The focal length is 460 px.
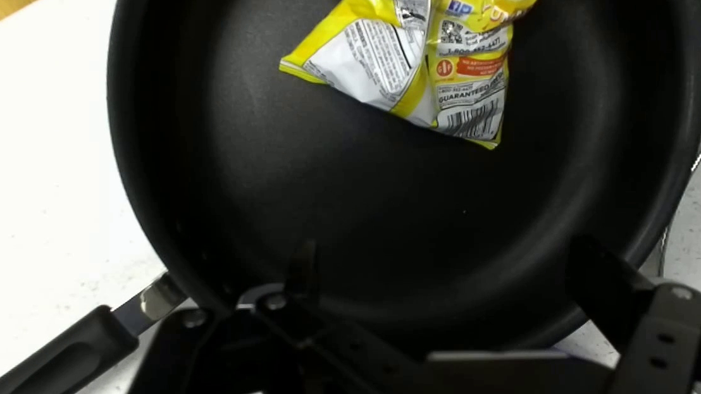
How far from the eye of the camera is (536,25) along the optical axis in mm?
262

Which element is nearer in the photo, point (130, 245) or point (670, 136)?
point (670, 136)

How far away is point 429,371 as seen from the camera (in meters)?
0.08

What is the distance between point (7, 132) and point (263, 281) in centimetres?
15.9

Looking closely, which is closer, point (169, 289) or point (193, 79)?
point (169, 289)

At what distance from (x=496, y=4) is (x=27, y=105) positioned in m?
0.24

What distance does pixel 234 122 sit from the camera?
0.26 m

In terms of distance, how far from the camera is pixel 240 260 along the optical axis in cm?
25.9

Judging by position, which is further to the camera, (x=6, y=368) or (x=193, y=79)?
(x=6, y=368)

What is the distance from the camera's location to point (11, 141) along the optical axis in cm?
25.3

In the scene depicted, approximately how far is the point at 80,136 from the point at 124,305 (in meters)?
0.10

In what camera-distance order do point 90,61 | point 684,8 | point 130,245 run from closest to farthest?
point 684,8
point 90,61
point 130,245

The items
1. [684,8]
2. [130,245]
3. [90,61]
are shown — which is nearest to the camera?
[684,8]

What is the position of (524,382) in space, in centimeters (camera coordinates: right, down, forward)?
(3.2, 3.4, 8.5)

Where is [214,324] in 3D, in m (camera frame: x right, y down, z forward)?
(-0.031, 0.029, 0.104)

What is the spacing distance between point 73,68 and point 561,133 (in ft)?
0.91

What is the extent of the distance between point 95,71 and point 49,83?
0.03 metres

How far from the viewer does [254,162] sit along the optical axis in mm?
263

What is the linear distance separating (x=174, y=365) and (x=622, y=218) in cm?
24.7

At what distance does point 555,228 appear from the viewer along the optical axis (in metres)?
0.28

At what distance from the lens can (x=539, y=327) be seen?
249 millimetres

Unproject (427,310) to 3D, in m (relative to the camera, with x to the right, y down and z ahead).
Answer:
(0.047, 0.070, 0.283)

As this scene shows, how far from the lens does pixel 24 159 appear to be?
25.5cm
